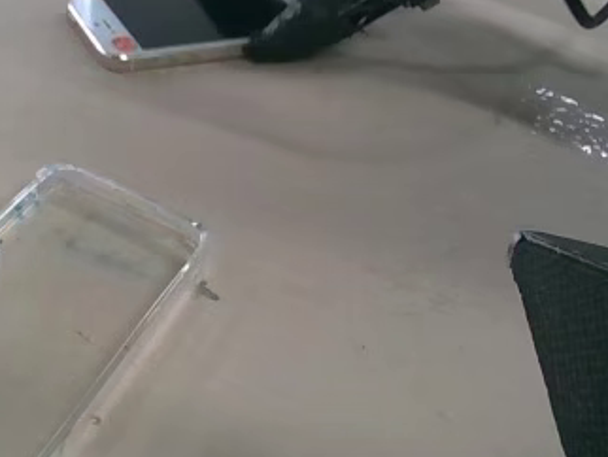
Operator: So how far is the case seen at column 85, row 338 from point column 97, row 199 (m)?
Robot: 0.054 metres
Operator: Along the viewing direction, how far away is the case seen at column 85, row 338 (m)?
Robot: 0.187 metres
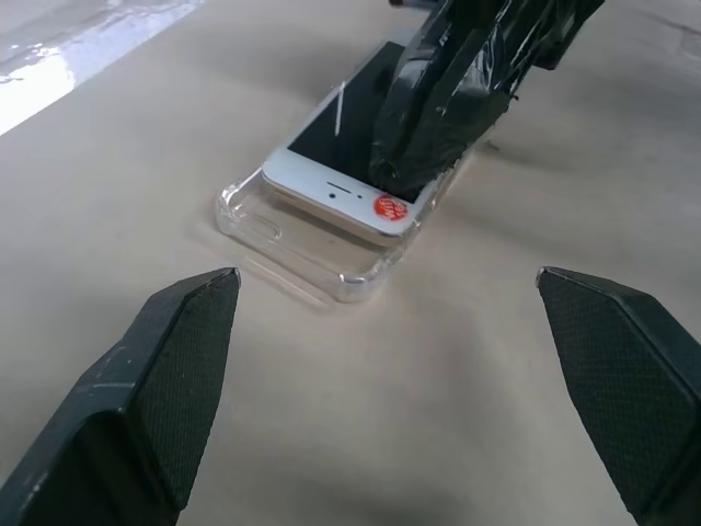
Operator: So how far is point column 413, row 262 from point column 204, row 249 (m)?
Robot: 0.067 metres
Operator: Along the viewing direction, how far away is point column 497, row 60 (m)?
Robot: 0.119 metres
